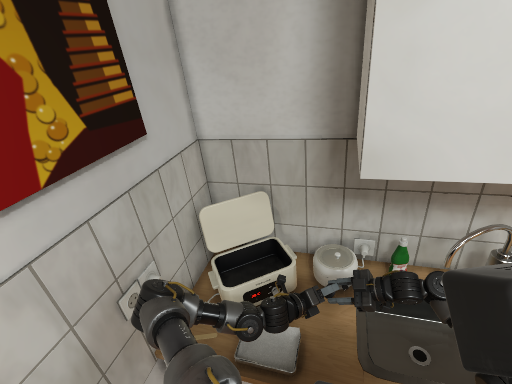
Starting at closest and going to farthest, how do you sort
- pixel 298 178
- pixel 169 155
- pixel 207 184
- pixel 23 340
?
pixel 23 340, pixel 169 155, pixel 298 178, pixel 207 184

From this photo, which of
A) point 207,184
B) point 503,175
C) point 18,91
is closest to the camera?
point 18,91

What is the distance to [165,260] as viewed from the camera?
3.218 feet

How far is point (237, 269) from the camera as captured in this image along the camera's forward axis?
1187 millimetres

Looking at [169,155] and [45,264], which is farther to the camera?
[169,155]

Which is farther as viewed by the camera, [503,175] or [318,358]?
[318,358]

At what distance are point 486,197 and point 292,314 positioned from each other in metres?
0.788

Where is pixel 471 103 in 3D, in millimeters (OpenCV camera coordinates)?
(443, -182, 564)

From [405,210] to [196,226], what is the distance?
2.768 ft

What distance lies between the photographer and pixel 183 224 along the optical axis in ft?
3.551

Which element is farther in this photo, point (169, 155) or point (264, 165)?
point (264, 165)

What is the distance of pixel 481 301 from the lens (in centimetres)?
17.8

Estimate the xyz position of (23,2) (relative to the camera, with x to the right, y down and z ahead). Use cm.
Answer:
(-42.4, -34.6, 50.1)

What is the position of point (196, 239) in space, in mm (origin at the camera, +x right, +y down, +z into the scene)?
(-258, 206, 1188)

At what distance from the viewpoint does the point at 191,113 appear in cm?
111.0

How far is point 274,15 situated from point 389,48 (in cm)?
45.4

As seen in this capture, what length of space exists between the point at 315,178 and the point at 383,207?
0.939 feet

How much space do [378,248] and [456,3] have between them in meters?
0.905

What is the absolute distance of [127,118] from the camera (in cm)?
75.6

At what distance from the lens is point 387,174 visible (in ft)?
2.249

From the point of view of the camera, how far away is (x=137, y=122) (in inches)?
31.25

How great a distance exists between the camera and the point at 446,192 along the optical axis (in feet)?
3.200

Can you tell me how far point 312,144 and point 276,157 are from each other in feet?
0.498
